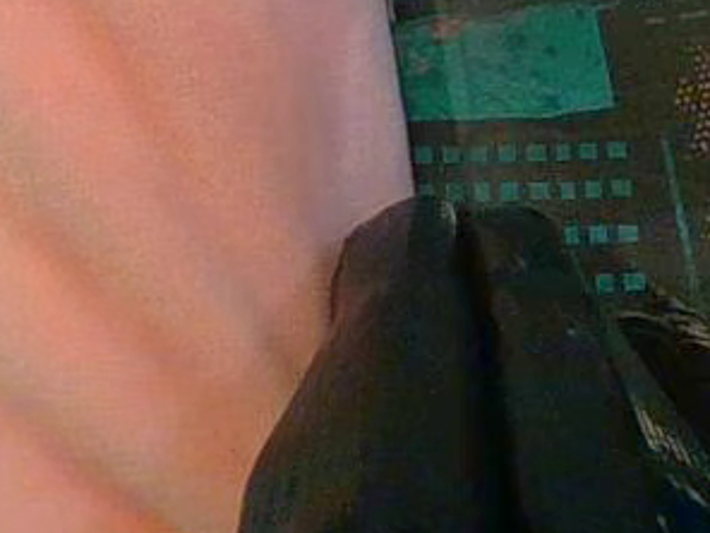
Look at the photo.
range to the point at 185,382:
0.086m
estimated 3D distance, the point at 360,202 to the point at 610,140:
0.029m
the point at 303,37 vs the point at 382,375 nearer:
The point at 382,375
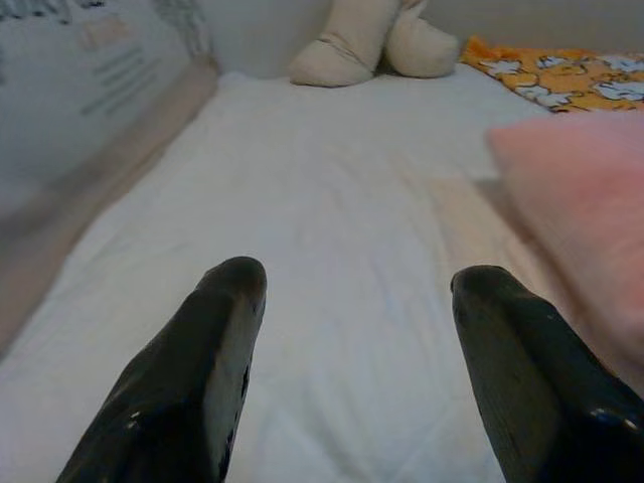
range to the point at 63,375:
0.362m
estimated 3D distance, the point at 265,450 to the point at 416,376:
0.138m
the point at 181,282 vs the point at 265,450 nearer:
The point at 265,450
